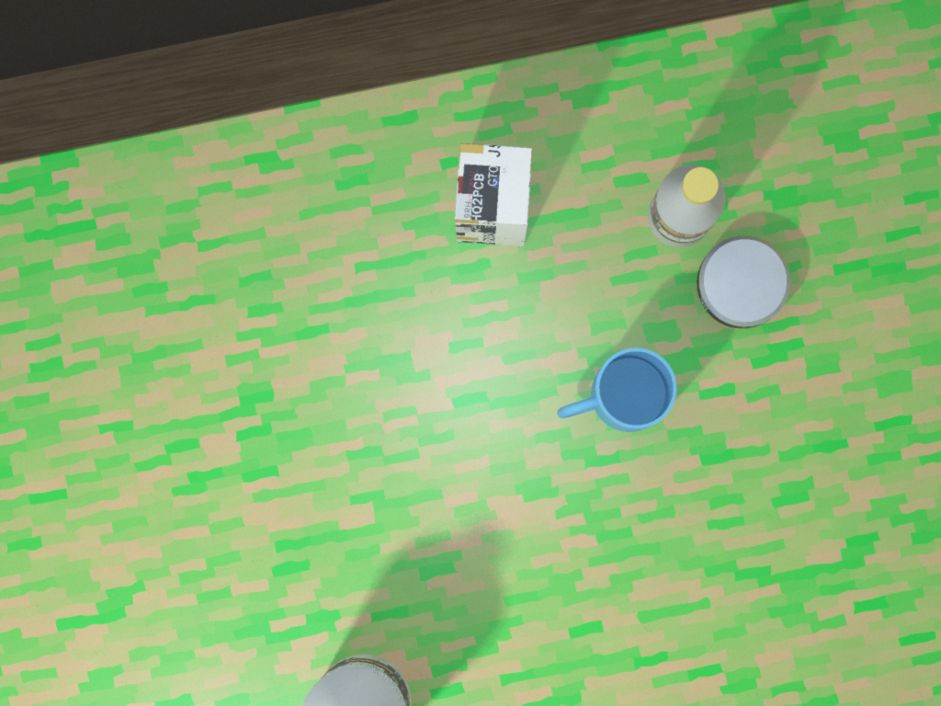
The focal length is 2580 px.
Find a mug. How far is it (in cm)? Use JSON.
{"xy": [629, 392], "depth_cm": 241.1}
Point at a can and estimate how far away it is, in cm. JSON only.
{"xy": [743, 281], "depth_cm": 238.6}
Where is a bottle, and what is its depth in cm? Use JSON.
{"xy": [685, 206], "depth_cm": 224.1}
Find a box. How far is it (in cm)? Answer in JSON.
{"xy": [493, 194], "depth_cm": 224.1}
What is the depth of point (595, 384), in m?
2.341
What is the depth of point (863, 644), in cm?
240.0
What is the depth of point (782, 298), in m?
2.385
